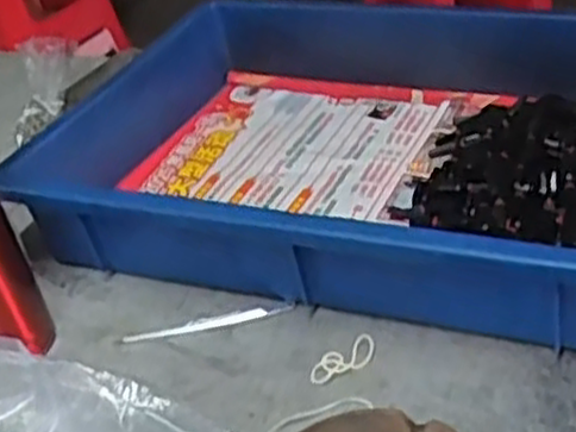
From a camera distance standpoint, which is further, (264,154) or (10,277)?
(264,154)

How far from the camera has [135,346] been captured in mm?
540

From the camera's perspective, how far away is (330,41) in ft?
2.429

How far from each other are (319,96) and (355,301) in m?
0.276

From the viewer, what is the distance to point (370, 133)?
67.1 cm

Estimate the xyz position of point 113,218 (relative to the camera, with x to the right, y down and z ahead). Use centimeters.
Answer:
(-10.3, 0.1, 54.0)

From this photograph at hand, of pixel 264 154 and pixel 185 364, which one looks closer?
pixel 185 364

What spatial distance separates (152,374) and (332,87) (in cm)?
31.7

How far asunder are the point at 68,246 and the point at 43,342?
0.235 ft

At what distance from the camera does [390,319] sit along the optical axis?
0.510 meters

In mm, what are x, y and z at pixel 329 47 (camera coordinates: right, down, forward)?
(36, -145, 746)

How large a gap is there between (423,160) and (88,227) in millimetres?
237

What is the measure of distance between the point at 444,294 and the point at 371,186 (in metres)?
0.168

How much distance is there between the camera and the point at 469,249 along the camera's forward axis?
43.4 centimetres

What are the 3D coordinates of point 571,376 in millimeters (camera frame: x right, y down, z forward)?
(150, 85, 454)

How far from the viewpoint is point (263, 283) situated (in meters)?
0.537

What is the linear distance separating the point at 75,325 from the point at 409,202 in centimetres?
22.8

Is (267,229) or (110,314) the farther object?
(110,314)

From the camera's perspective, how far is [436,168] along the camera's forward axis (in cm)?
61.6

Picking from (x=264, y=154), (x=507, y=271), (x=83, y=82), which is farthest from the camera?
(x=83, y=82)

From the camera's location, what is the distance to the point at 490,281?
17.32 inches

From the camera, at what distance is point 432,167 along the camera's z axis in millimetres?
622

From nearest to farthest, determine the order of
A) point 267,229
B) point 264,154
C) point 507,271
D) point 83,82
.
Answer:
1. point 507,271
2. point 267,229
3. point 264,154
4. point 83,82
